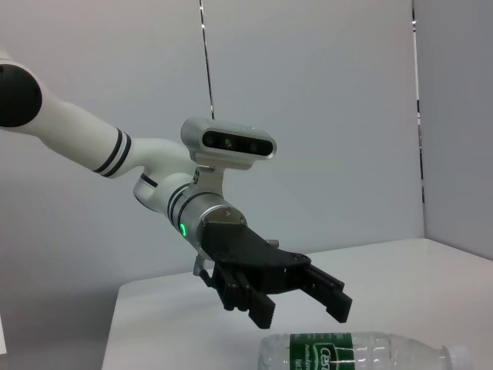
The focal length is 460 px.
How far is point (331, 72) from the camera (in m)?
0.87
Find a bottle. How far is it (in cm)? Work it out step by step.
Location: (337, 351)
Edges: (259, 351), (467, 351)
Size in the image = 467 - 259 = 208 px
Physical size ~ 17.3 cm
Depth = focal length * physical size / size in the image = 460 * 17.3 / 208 = 38.3 cm
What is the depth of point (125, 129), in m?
0.81
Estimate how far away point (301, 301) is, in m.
0.66
